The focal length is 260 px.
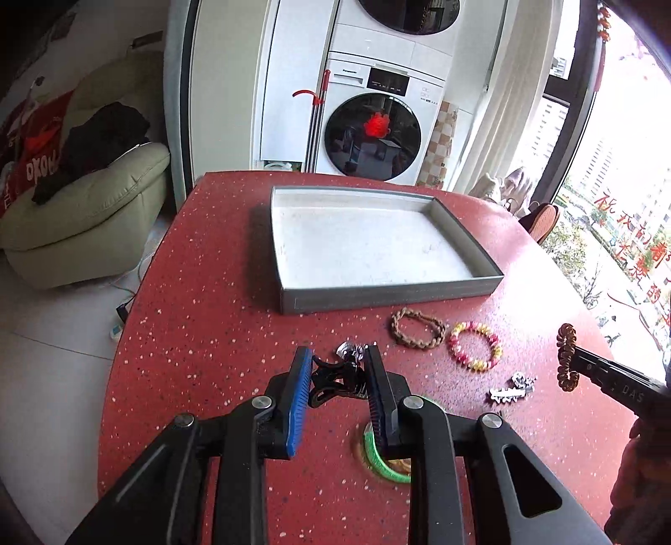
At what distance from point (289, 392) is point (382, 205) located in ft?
1.30

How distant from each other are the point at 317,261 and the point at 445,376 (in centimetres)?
19.1

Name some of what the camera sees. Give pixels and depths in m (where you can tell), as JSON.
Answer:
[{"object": "shallow grey rectangular tray", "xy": [377, 243], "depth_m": 0.353}, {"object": "brown braided bracelet", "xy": [417, 326]}]

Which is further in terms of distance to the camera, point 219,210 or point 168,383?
point 219,210

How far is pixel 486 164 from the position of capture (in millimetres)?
1056

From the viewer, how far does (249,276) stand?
0.28 metres

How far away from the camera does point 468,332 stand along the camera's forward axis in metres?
0.27

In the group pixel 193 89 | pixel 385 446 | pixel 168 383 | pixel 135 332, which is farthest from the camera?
pixel 193 89

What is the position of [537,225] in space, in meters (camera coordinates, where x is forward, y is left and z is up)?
(0.741, -0.748, 0.232)

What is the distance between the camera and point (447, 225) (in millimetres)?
412

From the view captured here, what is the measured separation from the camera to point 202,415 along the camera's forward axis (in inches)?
6.61

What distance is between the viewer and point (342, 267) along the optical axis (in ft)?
1.00

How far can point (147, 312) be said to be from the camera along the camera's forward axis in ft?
0.72

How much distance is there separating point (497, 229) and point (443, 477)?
0.58 m

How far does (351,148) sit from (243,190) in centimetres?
94.7

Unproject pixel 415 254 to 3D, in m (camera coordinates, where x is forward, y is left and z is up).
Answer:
(0.350, -0.108, 0.045)

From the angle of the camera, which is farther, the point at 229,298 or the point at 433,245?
the point at 433,245

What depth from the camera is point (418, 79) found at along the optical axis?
2.955 ft
